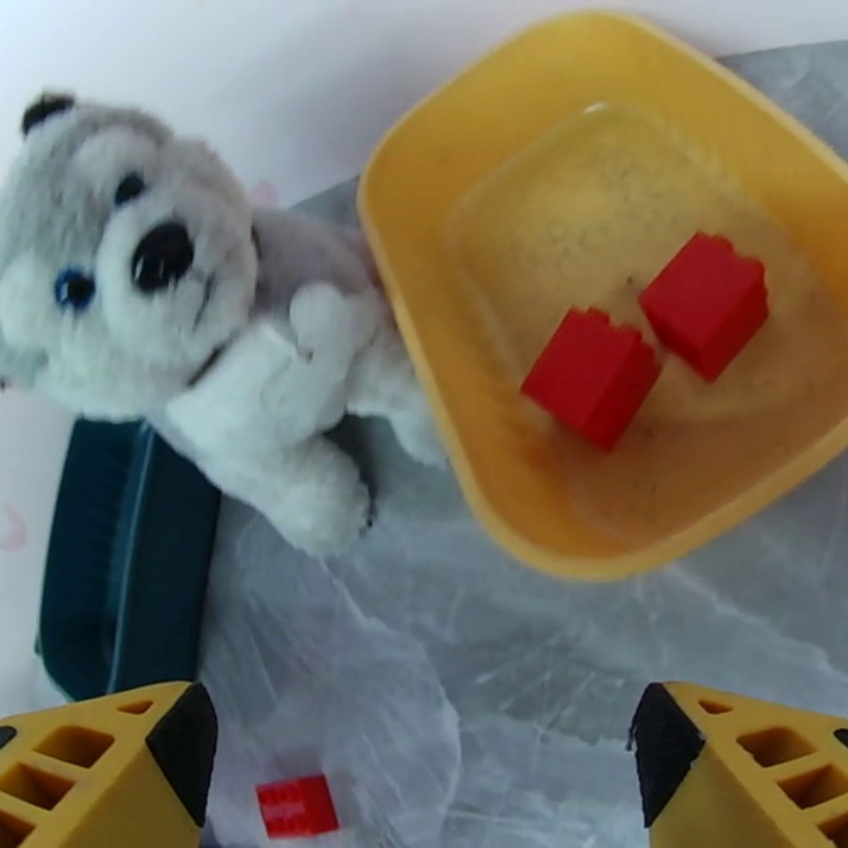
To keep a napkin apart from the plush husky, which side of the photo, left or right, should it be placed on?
right
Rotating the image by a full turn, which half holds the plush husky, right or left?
left
